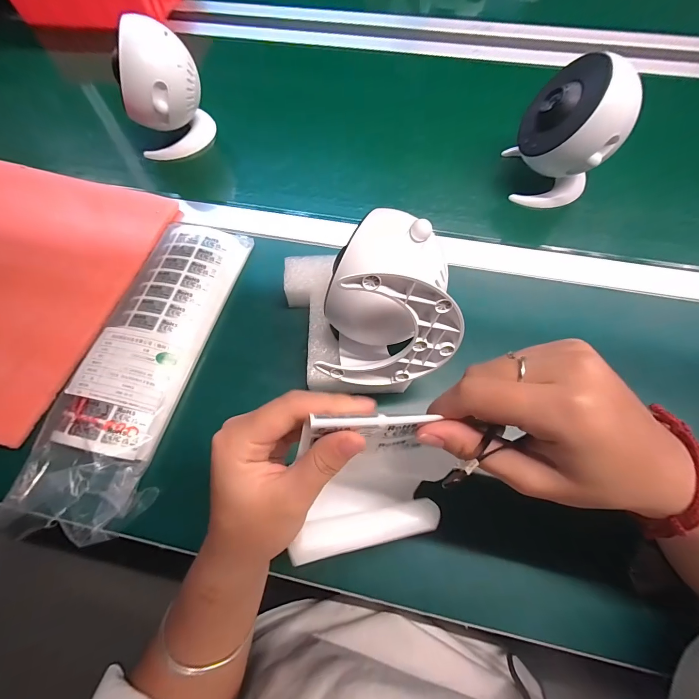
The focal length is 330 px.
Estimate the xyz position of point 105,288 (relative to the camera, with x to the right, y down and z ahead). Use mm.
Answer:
(-294, -73, 403)

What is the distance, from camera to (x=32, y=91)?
2.511 feet

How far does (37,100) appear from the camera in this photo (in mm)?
779

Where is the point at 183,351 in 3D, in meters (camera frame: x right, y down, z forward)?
(-0.175, 0.002, 0.352)

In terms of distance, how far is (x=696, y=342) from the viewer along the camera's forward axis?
35.5cm

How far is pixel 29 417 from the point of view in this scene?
13.04 inches

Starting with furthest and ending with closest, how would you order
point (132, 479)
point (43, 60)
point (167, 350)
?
point (43, 60) > point (167, 350) > point (132, 479)

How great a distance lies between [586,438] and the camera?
0.133 m

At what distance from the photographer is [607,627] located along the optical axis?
262 mm

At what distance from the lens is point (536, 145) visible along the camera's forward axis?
39.2 cm

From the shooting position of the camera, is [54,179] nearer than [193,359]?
No

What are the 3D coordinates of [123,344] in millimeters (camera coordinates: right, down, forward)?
(-229, -5, 338)

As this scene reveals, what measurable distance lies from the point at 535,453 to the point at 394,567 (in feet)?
0.680

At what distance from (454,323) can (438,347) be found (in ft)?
0.078

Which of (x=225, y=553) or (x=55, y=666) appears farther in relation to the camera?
(x=55, y=666)

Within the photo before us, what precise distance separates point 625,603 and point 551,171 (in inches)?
17.31

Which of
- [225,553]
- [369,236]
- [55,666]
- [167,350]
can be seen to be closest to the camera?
[225,553]

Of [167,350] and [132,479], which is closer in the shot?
[132,479]

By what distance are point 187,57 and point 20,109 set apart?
0.677m

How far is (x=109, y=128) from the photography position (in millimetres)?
901

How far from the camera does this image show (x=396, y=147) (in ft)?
1.690

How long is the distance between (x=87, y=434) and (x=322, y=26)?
95.3cm

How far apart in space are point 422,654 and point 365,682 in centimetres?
9.6
